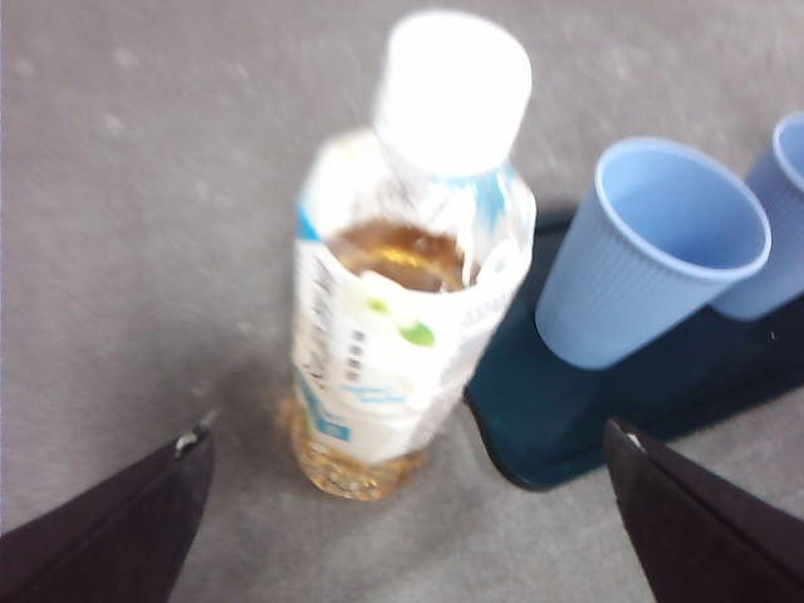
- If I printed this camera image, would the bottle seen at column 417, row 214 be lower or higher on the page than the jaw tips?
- The bottle seen at column 417, row 214 is higher in the camera image.
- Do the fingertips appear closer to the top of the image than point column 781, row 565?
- Yes.
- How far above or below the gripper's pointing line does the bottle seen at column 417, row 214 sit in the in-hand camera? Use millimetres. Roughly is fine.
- In the eye-in-hand camera, the up/down gap between the gripper's aim and the bottle seen at column 417, row 214 is 43 mm up.
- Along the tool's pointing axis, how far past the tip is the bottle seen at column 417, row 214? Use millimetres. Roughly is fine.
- To be level with the bottle seen at column 417, row 214, the gripper must still advance 31 mm.
